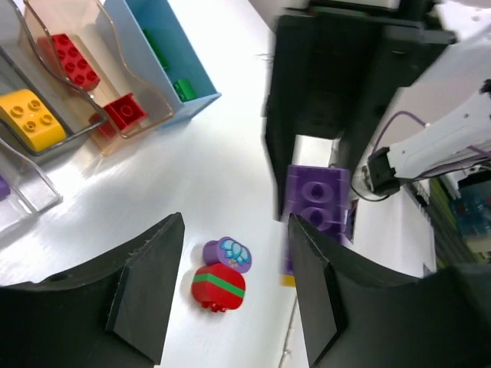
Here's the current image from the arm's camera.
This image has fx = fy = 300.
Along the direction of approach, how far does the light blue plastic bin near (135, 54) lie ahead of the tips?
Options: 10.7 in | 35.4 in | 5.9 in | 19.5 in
10.7 in
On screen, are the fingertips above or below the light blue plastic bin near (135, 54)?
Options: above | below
below
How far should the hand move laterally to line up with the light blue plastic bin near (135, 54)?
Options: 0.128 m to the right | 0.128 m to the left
0.128 m to the left
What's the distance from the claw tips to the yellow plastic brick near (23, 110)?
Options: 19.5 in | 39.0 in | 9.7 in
9.7 in
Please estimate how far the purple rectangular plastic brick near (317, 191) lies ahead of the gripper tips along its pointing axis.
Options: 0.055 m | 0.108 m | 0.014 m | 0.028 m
0.028 m
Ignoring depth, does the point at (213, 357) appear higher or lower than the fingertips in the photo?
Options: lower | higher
lower
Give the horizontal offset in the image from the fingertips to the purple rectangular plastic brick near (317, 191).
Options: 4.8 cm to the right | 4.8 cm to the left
4.8 cm to the right
